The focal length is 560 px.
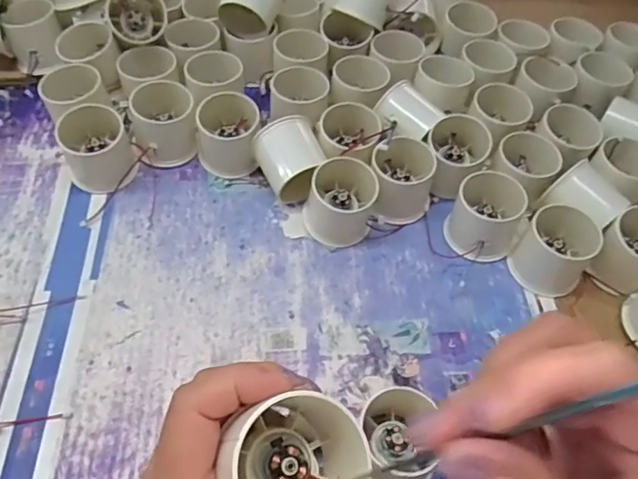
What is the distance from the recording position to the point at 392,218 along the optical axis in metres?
0.46

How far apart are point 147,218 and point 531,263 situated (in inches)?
12.27

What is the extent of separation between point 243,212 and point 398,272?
0.452 feet

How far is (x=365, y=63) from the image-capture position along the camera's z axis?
50.3 cm

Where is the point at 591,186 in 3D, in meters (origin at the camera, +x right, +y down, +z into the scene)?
(0.213, -0.042, 0.435)

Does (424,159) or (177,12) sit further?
(177,12)

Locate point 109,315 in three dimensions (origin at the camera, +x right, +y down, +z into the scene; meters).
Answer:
(-0.154, 0.056, 0.407)

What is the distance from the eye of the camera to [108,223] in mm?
450

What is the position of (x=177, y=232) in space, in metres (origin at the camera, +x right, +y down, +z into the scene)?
(-0.115, -0.006, 0.451)

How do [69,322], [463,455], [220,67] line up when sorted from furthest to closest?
[220,67]
[69,322]
[463,455]

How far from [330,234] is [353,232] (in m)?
0.02

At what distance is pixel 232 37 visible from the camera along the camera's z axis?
0.53m

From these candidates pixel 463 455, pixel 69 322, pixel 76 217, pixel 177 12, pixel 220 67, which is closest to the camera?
pixel 463 455

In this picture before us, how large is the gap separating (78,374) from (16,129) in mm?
256

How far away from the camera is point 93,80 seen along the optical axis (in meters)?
0.48

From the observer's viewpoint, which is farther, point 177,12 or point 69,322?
point 177,12

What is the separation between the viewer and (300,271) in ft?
1.43

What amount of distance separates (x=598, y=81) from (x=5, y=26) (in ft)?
1.79

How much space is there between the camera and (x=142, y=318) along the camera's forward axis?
0.41 meters

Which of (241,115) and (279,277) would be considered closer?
(279,277)

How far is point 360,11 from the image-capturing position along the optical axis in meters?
0.53

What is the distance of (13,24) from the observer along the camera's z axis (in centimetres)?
50.8

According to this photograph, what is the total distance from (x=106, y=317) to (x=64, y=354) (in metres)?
0.04
